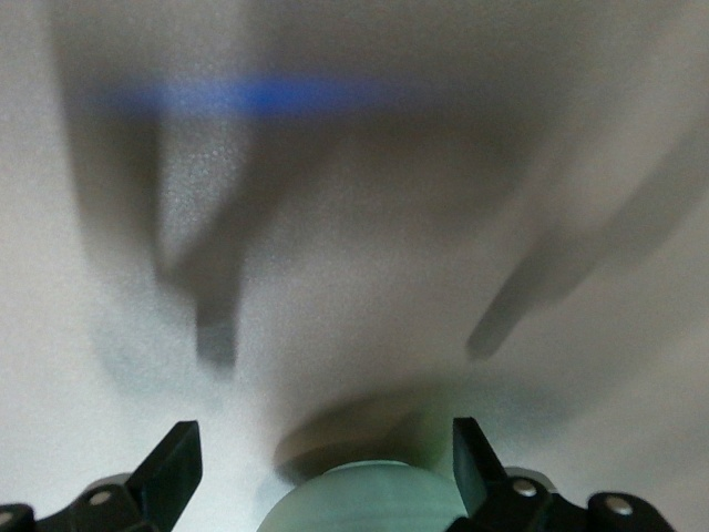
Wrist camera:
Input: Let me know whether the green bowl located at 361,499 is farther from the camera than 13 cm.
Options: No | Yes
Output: Yes
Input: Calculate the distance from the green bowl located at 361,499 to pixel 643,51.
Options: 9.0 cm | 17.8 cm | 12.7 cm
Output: 17.8 cm
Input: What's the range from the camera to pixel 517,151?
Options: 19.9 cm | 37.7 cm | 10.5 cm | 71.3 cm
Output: 10.5 cm
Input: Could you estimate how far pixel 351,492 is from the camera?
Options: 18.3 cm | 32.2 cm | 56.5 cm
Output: 18.3 cm
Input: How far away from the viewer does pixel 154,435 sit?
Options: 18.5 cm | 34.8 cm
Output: 18.5 cm
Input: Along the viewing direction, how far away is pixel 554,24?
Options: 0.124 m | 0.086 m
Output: 0.086 m
